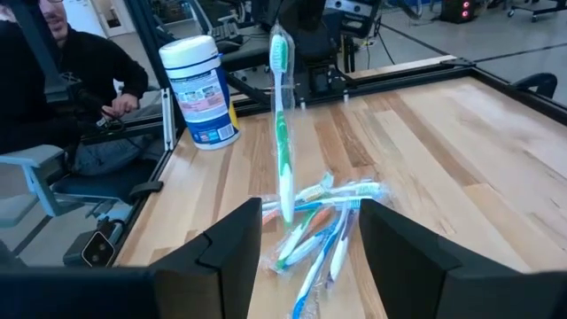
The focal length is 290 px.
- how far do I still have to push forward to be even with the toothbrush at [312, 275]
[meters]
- Roughly 0.158 m.
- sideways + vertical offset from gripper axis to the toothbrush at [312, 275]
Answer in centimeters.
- In the gripper's frame, pointing the fingers straight at the toothbrush at [312, 275] calls for a shift of 2.0 cm right and 17.4 cm down.
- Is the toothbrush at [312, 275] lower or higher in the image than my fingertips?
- In the image, the toothbrush at [312, 275] appears lower than the fingertips.
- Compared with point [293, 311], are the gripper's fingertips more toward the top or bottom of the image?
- The gripper's fingertips are closer to the top edge than point [293, 311].
